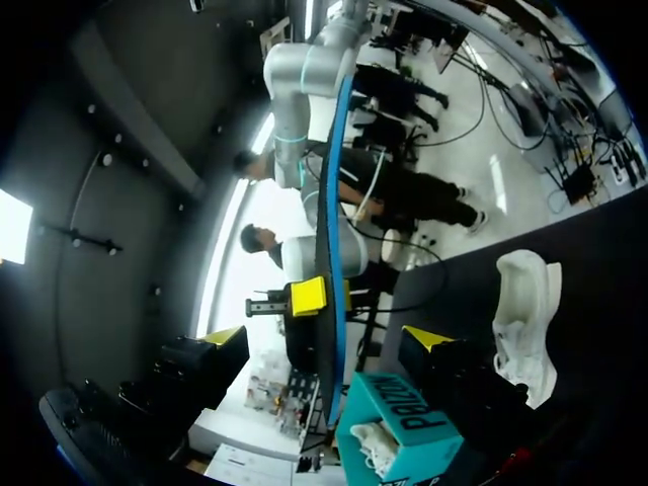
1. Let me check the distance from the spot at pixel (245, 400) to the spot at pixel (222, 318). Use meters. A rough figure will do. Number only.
1.5
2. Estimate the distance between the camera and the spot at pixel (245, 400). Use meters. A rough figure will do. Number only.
2.7
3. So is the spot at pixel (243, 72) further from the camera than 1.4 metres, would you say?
yes
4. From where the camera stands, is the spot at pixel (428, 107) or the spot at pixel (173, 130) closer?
spot at pixel (173, 130)
